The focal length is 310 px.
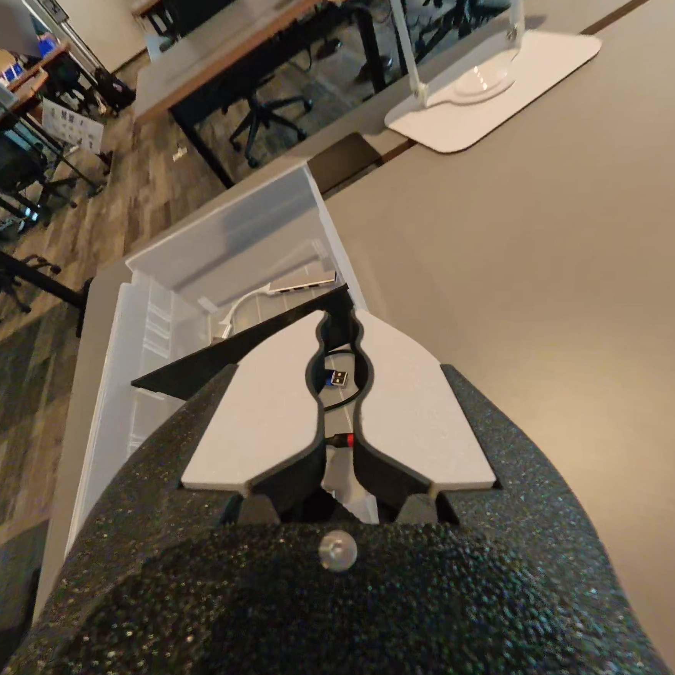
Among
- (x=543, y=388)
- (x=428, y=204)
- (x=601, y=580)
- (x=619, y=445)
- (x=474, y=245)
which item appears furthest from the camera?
(x=428, y=204)

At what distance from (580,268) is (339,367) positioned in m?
0.218

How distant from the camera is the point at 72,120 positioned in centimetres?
301.2

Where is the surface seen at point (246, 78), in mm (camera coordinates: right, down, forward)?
(-384, -1095, 1335)

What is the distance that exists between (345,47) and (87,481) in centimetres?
351.9

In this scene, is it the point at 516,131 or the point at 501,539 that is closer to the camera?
the point at 501,539

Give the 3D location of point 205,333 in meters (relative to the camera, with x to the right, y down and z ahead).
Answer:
(-0.160, -0.005, 0.379)

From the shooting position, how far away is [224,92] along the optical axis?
1340 mm

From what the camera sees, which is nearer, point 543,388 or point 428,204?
point 543,388

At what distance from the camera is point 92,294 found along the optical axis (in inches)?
21.32

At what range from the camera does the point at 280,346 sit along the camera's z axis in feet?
0.335

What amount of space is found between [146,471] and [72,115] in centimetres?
437.9

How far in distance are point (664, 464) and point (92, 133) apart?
4462mm

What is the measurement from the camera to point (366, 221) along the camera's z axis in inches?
14.72

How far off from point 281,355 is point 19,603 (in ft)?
6.505

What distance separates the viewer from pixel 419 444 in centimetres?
6.9

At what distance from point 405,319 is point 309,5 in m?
1.512

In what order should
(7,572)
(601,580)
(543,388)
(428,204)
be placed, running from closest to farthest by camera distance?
(601,580) < (543,388) < (428,204) < (7,572)

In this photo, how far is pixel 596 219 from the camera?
26.6cm

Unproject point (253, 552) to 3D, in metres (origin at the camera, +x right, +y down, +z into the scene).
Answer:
(-0.013, 0.034, 0.048)

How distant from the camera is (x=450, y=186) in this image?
34.9 centimetres

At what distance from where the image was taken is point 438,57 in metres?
0.490

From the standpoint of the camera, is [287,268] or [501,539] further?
[287,268]
